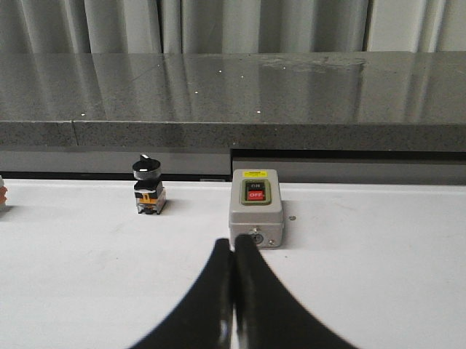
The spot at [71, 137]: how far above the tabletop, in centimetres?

Around 7.4 cm

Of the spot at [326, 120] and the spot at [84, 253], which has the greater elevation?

The spot at [326, 120]

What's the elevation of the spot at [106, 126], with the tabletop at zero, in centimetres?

Around 9.0 cm

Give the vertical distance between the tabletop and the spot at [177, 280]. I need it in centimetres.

Around 0.0 cm

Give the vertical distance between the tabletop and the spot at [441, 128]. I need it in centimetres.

Around 9.2 cm

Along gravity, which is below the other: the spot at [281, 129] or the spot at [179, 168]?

The spot at [179, 168]

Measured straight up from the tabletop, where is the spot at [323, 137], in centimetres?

Around 7.7 cm

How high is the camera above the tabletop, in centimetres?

Around 25.8 cm

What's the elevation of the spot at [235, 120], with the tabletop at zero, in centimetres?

Around 9.5 cm

